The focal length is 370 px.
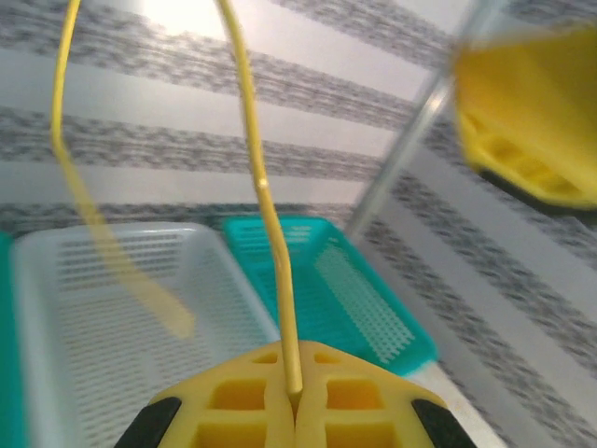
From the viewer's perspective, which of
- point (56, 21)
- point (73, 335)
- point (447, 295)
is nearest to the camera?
point (56, 21)

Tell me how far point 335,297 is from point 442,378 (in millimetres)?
252

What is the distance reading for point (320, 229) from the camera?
0.768 m

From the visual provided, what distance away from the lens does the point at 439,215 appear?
77.2cm

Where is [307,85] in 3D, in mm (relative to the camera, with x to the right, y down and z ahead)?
(25, -232, 600)

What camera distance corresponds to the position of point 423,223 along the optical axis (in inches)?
31.56

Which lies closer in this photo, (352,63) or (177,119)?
(177,119)

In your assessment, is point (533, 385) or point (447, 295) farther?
point (447, 295)

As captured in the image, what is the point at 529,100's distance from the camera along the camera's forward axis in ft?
0.344

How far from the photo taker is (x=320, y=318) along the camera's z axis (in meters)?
0.682

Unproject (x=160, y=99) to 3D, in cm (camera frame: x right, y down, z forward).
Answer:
(-17.7, -17.2, 49.2)

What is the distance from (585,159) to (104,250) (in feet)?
1.766

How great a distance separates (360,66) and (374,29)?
61mm

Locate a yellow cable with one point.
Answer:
(284,272)

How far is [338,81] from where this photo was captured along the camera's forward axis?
2.059 ft

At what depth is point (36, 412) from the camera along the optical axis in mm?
308

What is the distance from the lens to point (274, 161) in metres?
0.674

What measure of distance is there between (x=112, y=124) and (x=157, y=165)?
9.1 centimetres
